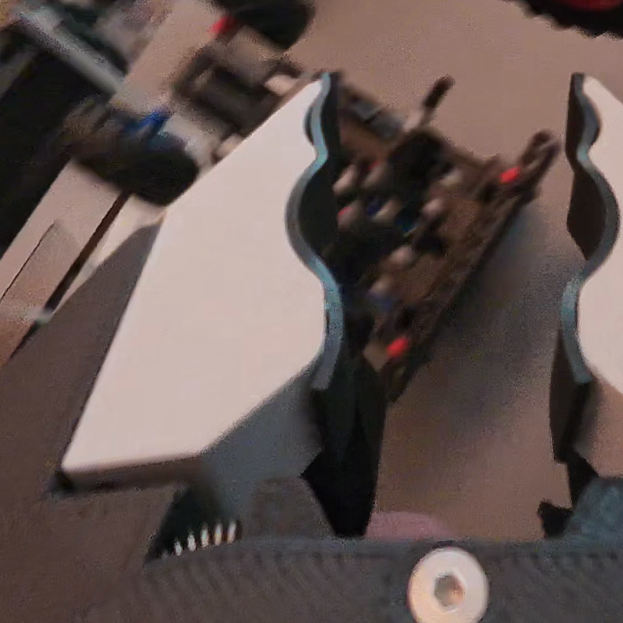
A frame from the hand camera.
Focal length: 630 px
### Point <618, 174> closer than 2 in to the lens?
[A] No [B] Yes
[A]

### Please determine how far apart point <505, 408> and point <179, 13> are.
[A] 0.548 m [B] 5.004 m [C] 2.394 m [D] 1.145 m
[A]

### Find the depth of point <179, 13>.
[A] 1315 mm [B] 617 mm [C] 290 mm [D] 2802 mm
[B]

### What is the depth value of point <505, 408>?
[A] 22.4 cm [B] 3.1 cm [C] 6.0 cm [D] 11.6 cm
[A]

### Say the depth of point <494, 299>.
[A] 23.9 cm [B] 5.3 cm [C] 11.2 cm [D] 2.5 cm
[A]

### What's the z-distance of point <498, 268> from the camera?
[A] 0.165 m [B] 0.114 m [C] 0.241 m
[C]

